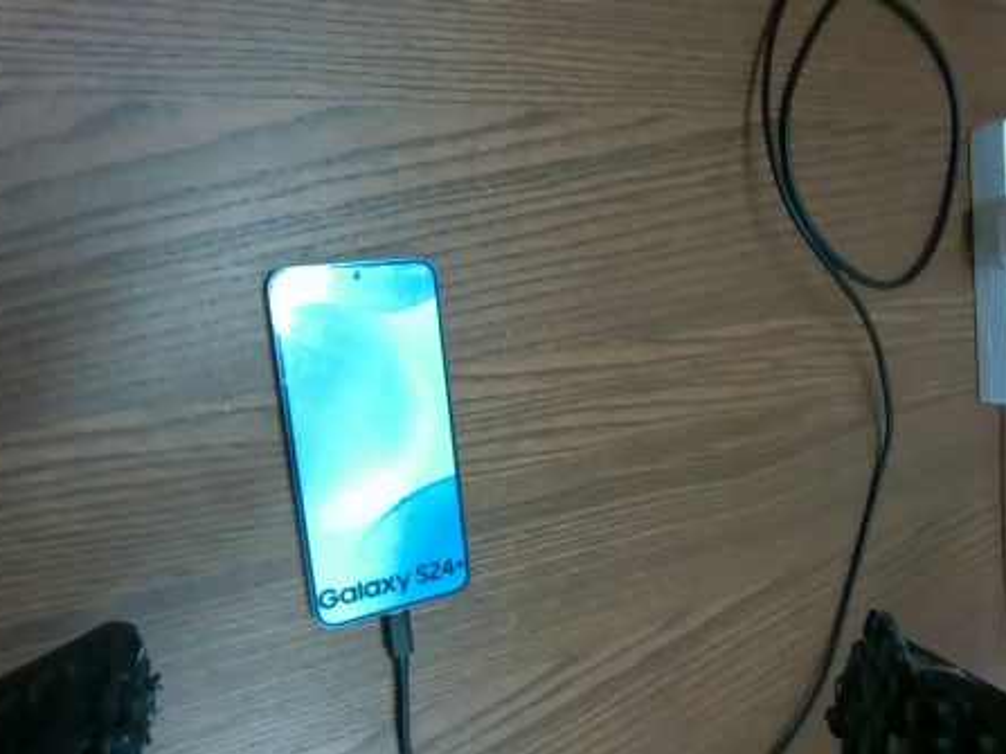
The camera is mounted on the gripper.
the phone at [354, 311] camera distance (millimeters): 316
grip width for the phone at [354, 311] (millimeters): 73
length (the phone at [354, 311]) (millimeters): 156
